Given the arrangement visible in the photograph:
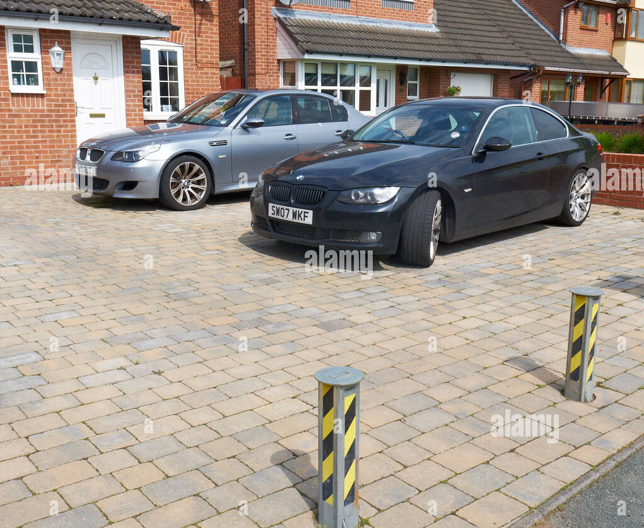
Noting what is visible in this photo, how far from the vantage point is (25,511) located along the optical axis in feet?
11.1

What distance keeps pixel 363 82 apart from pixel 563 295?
685 inches

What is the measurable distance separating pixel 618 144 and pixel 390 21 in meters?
11.9

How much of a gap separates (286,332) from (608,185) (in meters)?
8.78

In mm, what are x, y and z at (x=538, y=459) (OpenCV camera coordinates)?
(1174, 1061, 3952)

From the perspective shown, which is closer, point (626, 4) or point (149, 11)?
point (149, 11)

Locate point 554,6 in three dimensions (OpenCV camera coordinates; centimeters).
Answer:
(1033, -1141, 3305)

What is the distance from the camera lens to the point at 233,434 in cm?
417

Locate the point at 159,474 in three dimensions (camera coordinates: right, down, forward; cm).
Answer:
(-82, 107, 372)

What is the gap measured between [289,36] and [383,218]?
14.7 meters

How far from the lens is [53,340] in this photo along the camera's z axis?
5611 mm

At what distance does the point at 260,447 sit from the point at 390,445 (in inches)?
28.1

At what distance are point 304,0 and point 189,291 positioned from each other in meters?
16.7

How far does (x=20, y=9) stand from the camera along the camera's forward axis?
13.6 metres

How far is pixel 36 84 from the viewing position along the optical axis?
14515 millimetres

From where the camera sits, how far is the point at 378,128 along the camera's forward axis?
932 centimetres

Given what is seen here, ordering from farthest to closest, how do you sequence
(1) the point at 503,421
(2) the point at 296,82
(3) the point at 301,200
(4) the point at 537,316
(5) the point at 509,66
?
(5) the point at 509,66 → (2) the point at 296,82 → (3) the point at 301,200 → (4) the point at 537,316 → (1) the point at 503,421

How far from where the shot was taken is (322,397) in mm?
3159

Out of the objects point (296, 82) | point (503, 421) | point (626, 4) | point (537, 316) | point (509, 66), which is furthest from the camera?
point (626, 4)

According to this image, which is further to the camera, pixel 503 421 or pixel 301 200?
pixel 301 200

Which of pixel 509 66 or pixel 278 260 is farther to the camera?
pixel 509 66

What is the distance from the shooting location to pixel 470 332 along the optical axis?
5.94 m

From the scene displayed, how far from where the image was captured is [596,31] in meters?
34.6
